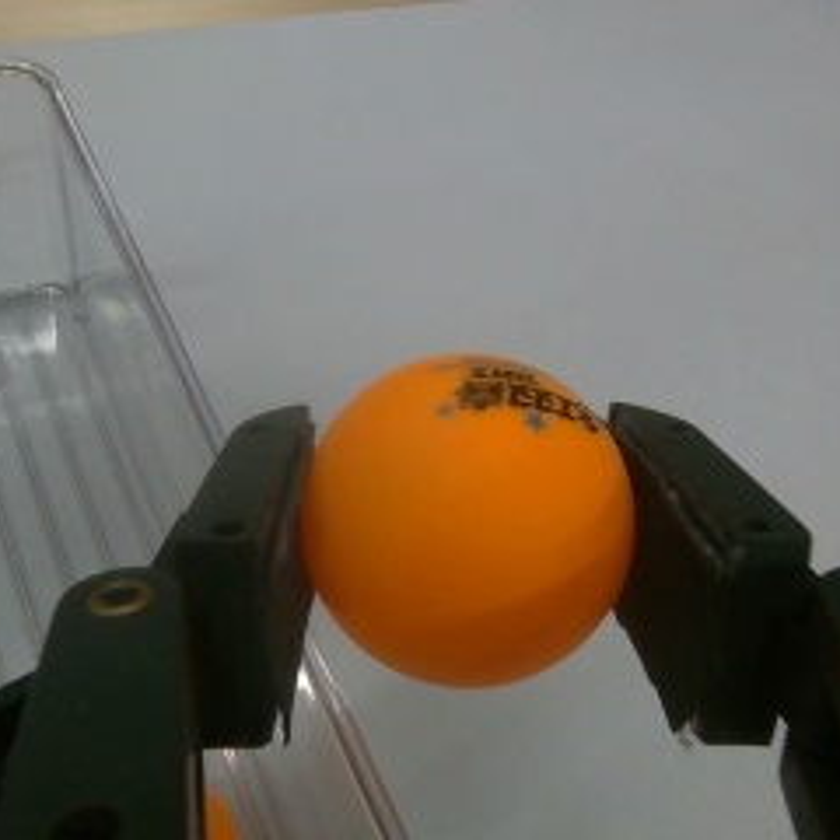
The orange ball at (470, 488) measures 3.4 cm across.
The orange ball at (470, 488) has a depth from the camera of 6.8 cm.
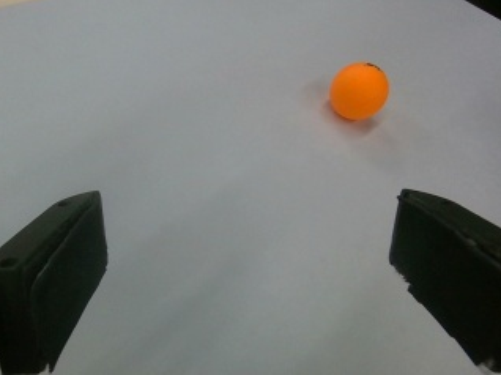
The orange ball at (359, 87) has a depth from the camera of 23.1 cm.
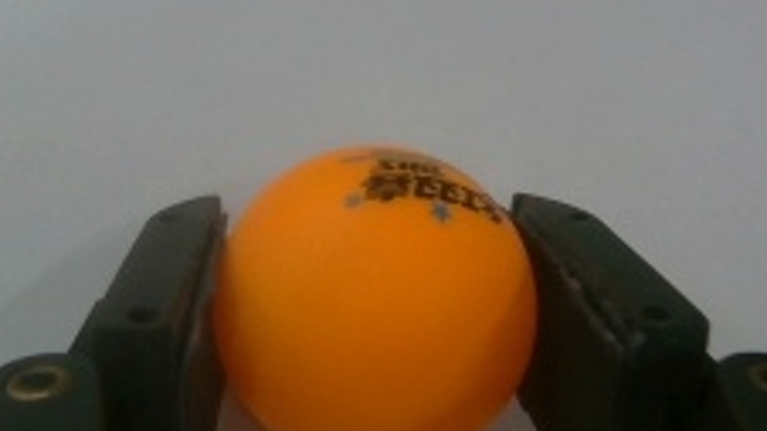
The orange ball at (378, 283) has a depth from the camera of 6.6 cm.
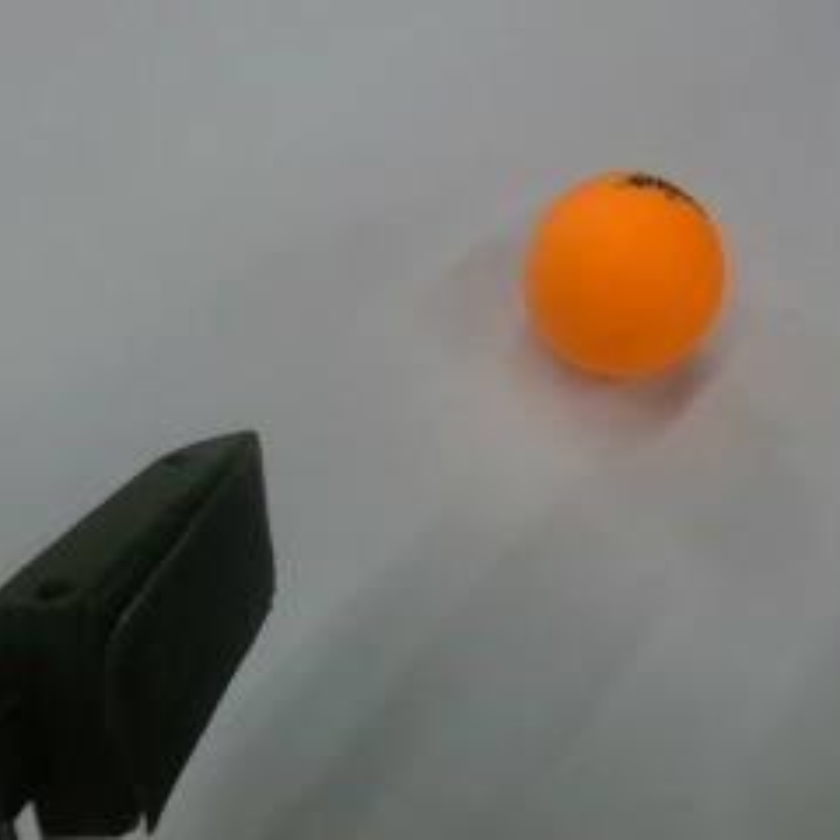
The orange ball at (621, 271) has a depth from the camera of 13.6 cm.
